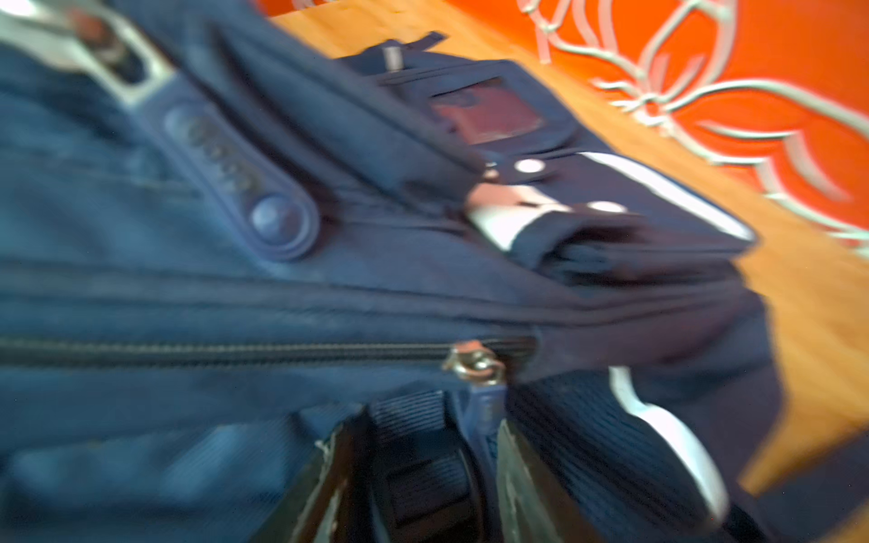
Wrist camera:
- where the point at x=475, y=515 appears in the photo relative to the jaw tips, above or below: below
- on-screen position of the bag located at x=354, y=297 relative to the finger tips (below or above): above
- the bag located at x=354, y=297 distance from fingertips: 0.05 m
